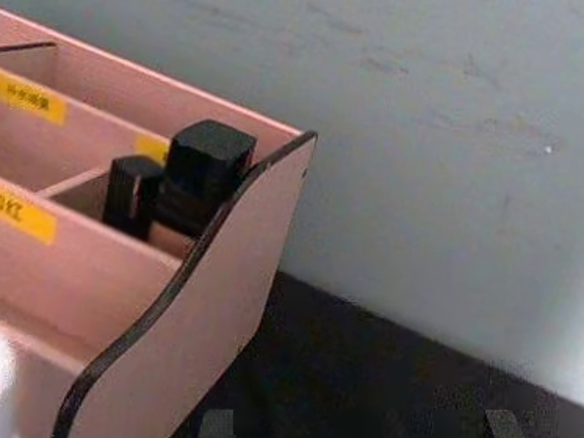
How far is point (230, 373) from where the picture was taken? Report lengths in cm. It's 35.3 cm away.
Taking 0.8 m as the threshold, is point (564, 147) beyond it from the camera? No
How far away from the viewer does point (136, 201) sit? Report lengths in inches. About 10.8 in.
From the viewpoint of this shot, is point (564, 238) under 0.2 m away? No
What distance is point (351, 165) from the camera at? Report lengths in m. Approximately 0.433 m.
